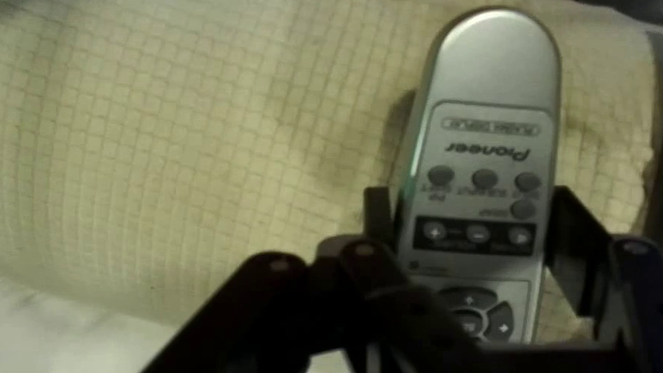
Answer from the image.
> Tell me the distance between the camera and the spot at pixel column 6, row 319. Measure in mm. Leave out the unit.
431
> Tell me the distance between the camera and the grey remote at column 499, row 69. Measure in mm. Leave out the unit.
156
> what depth is the spot at pixel column 484, row 178 at
Measure in mm. Leave out the unit.
159
> Can you see whether the spot at pixel column 213, row 69 or the spot at pixel column 469, row 255 is farther from the camera?
spot at pixel column 213, row 69
> Check the photo: how much farther is the spot at pixel column 648, row 81 than the spot at pixel column 644, row 262 in mm? Leave out the unit.
110
